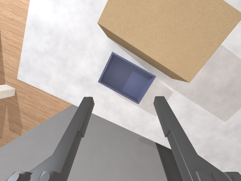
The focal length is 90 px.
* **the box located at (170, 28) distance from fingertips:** 0.19 meters
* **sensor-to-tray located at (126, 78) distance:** 0.31 meters
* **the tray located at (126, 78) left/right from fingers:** right 0.01 meters
